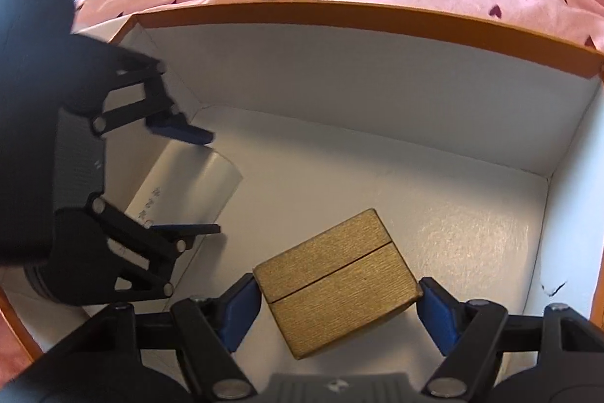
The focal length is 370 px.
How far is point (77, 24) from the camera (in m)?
0.356
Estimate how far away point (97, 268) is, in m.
0.144
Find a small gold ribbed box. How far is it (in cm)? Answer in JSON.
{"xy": [345, 279], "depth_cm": 13.1}
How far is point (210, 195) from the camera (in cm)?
25.7
